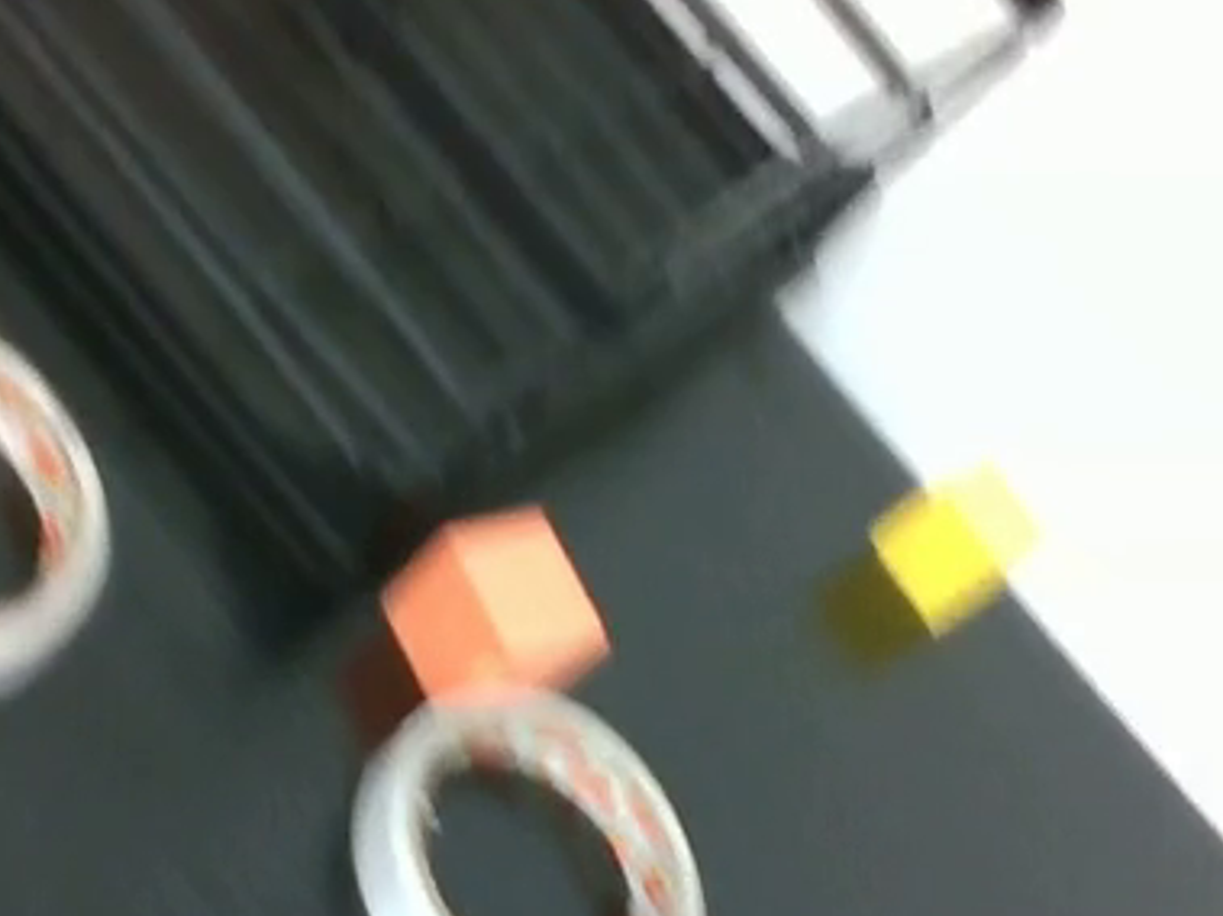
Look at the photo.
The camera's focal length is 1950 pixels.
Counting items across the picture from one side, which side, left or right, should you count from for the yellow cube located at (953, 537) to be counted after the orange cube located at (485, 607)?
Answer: left
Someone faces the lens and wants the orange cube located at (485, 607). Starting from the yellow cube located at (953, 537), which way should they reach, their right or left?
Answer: right
